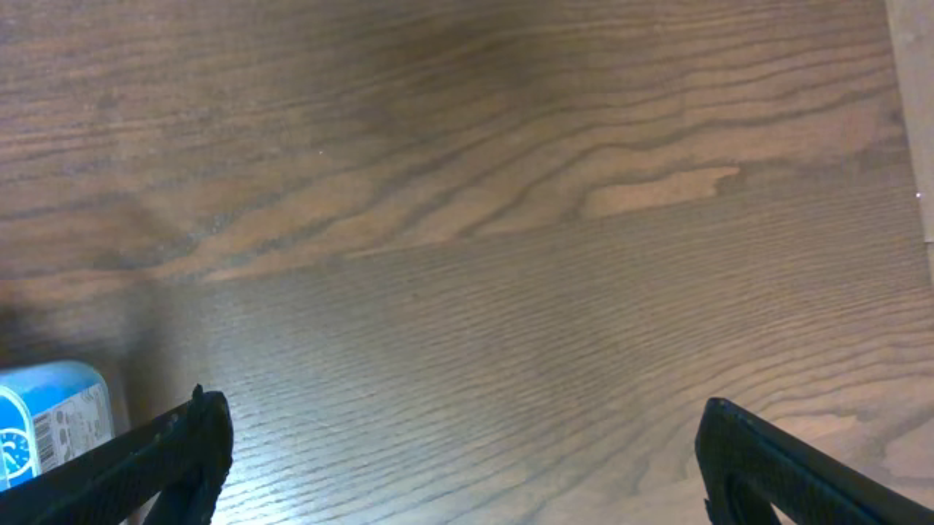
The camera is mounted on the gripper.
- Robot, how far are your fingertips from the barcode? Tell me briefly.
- It measures 20.4 centimeters.
